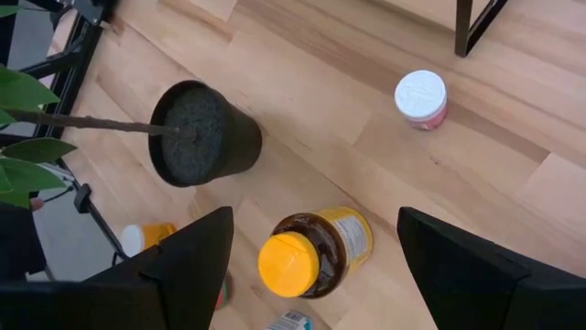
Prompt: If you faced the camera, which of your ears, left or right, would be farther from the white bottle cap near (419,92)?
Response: right

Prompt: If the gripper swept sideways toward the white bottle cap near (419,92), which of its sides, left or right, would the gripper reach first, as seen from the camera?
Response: left

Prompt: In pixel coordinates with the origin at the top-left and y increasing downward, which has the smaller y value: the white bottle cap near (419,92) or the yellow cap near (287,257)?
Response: the white bottle cap

